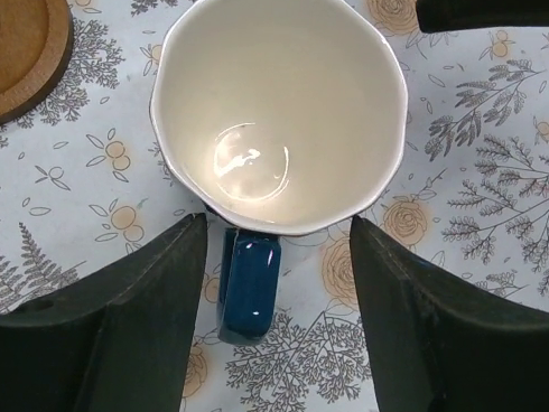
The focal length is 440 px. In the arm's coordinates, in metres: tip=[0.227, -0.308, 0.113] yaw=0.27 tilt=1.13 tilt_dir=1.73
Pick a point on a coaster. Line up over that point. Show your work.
Coaster: at (1, 12)
Going straight down, the gripper lands at: (278, 226)
Error right in the picture: about -0.132 m
Error up in the picture: about 0.118 m
Picture right, in the arm's axes = (cos(yaw), sin(yaw)) = (cos(0.27), sin(0.27)) = (0.964, 0.267)
Picture up, in the arm's axes = (-sin(yaw), cos(yaw)) = (-0.267, 0.964)
Move = error right * picture right + error up * picture up = -0.132 * (0.964, 0.267) + 0.118 * (-0.267, 0.964) = (-0.159, 0.079) m
New position = tip + move = (0.227, -0.308) + (-0.159, 0.079) = (0.068, -0.229) m
Distance to move = sqrt((-0.159)^2 + 0.079^2) = 0.178 m
Lined up before the move (within 0.02 m)? 0.178 >= 0.02, so no
